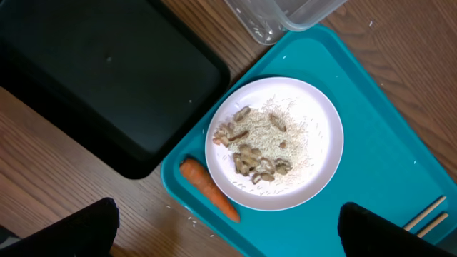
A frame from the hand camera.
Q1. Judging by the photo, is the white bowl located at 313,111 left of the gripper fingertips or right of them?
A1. Right

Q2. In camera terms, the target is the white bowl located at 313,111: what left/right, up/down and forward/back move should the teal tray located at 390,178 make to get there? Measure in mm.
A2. Left 134 millimetres / up 100 millimetres / back 38 millimetres

